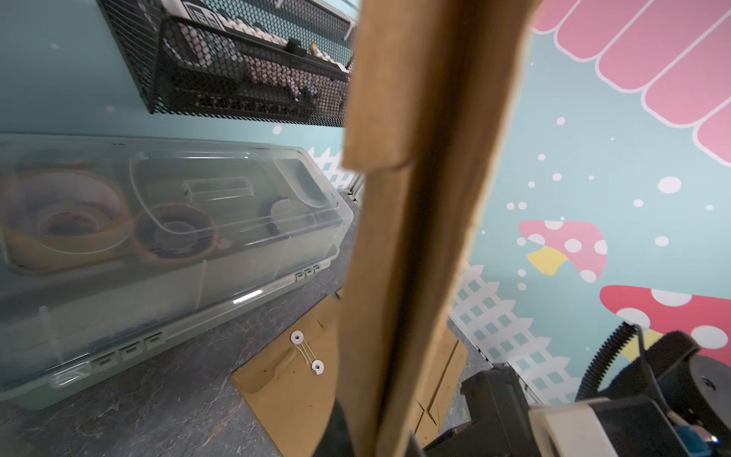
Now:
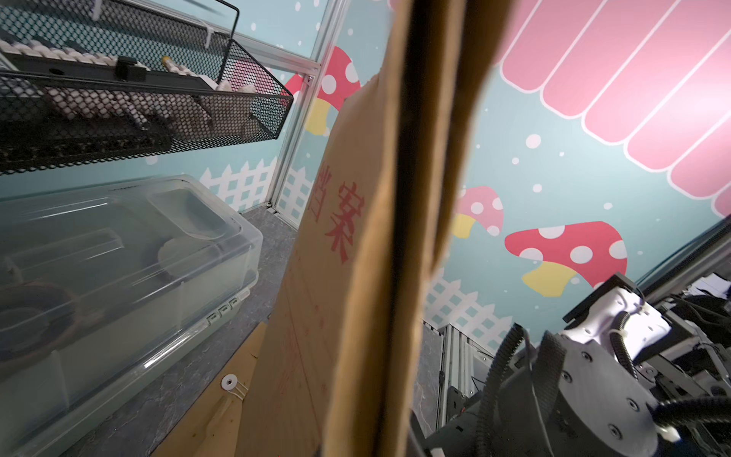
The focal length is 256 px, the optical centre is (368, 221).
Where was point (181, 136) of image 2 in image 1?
[318, 112]
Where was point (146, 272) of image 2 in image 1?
[265, 220]
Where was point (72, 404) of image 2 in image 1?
[199, 308]
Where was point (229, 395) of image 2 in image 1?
[295, 348]
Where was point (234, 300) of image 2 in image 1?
[317, 267]
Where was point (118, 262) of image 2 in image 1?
[248, 206]
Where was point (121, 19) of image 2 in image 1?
[293, 8]
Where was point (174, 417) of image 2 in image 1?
[252, 349]
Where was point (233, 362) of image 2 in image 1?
[302, 322]
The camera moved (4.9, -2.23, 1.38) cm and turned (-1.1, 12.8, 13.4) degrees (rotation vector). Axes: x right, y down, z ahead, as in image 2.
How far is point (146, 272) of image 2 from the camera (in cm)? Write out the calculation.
Match in image 1: (265, 220)
Lens distortion: small
Without the rotation = (265, 220) rotated by (1.1, -12.8, -13.4) degrees = (194, 249)
Parallax in x = 194 - 146 = 48 px
Pixels from centre = 194 - 368 = -174 px
Depth = (focal length * move right - pixels from centre * move ahead) / parallax = (256 * 4.9 - (-174) * 1.38) / 48 = (1254.4 - (-240.12)) / 48 = 1494.52 / 48 = 31.1 cm
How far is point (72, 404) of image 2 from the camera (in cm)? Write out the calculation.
Match in image 1: (199, 308)
Lens distortion: small, but non-square pixels can throw off triangulation
Depth ≈ 26.0 cm
